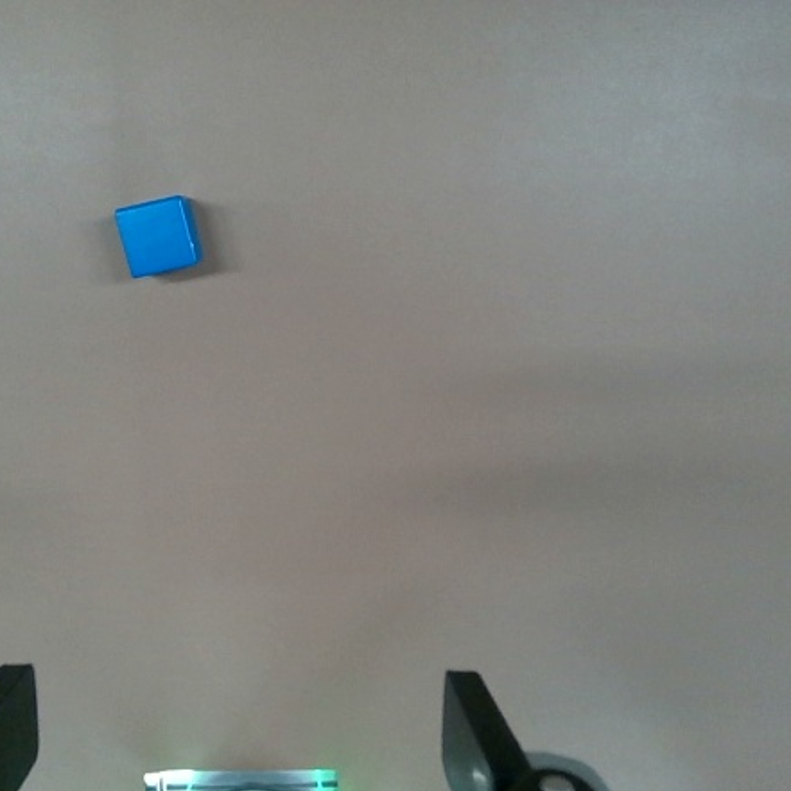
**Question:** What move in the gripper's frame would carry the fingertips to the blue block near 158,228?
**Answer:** Left by 8.2 centimeters, up by 16.6 centimeters and forward by 35.3 centimeters

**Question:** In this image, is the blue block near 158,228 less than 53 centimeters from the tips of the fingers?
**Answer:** Yes

